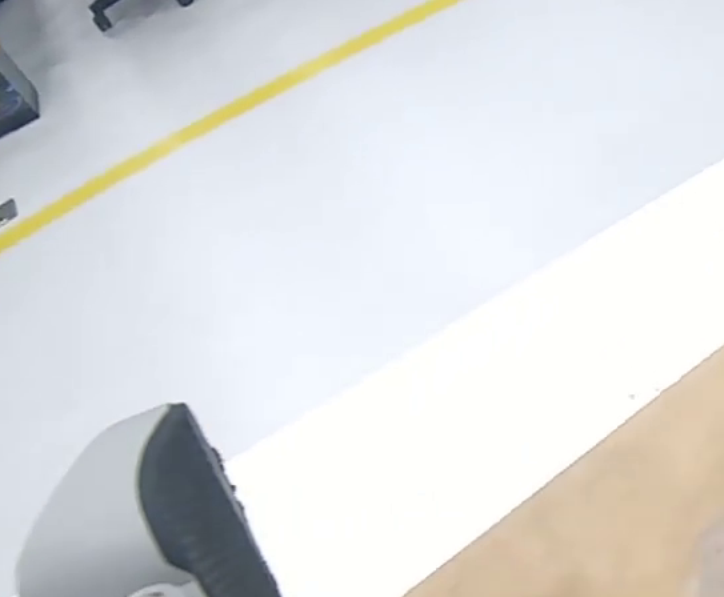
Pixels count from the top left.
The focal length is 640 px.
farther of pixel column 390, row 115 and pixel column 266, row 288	pixel column 390, row 115
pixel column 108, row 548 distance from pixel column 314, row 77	2.2 m
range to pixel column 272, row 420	1.4 m
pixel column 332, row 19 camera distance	2.4 m
